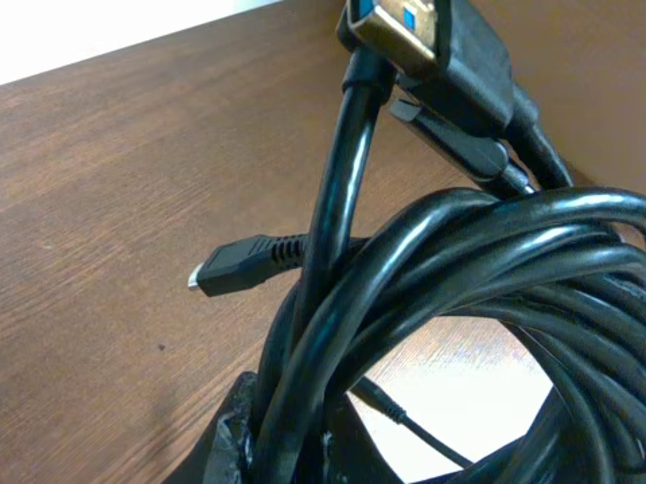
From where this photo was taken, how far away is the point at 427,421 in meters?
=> 0.41 m
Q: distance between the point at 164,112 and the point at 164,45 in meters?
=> 0.13 m
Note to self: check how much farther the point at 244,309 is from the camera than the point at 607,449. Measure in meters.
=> 0.30 m
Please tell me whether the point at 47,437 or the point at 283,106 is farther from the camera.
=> the point at 283,106
